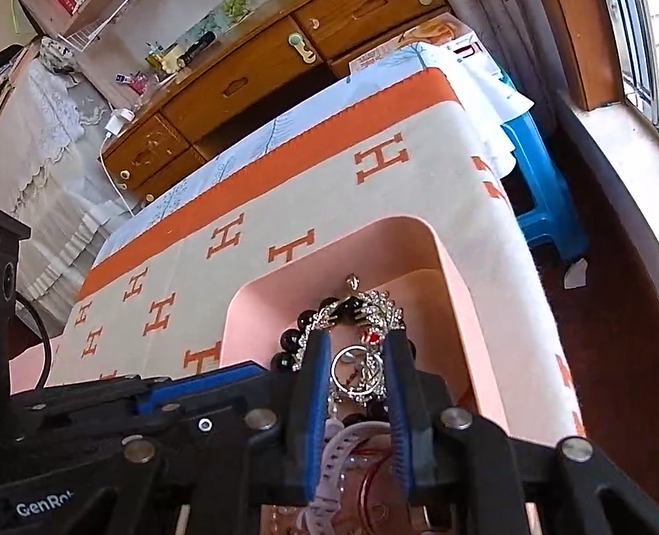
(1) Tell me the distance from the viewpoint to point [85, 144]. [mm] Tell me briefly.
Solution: In camera coordinates, point [85, 144] has a depth of 1254 millimetres.
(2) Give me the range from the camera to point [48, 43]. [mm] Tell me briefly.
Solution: Along the camera's viewing axis, point [48, 43] is 1010 millimetres out.
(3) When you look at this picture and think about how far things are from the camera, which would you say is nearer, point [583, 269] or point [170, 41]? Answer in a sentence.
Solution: The nearer to the camera, of point [583, 269] and point [170, 41], is point [583, 269].
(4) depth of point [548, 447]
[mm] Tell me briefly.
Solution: The photo places point [548, 447] at a depth of 70 millimetres.
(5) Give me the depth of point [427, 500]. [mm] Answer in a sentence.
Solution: From the viewpoint of this photo, point [427, 500] is 70 millimetres away.
